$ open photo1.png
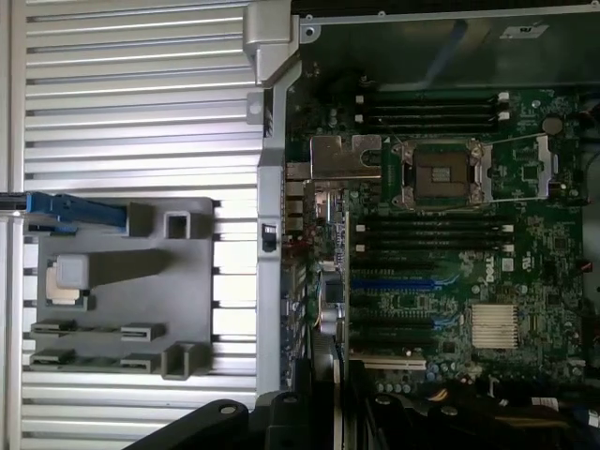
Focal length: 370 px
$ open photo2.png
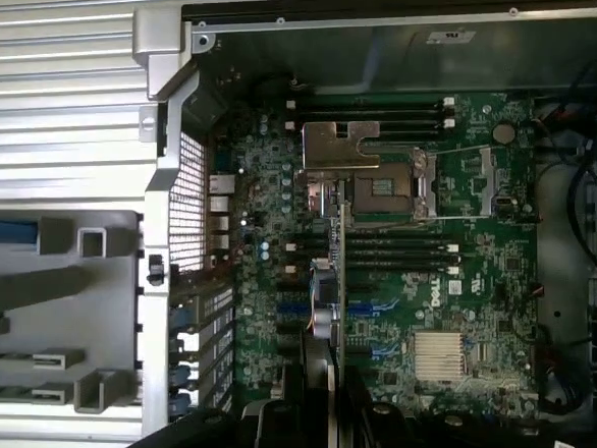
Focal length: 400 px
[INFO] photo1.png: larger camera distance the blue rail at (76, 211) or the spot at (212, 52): spot at (212, 52)
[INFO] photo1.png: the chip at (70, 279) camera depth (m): 0.295
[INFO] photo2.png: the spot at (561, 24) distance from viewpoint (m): 0.251
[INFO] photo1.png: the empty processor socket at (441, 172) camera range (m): 0.390
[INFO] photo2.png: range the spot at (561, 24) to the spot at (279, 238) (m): 0.270
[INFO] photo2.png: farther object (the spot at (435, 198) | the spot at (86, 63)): spot at (86, 63)
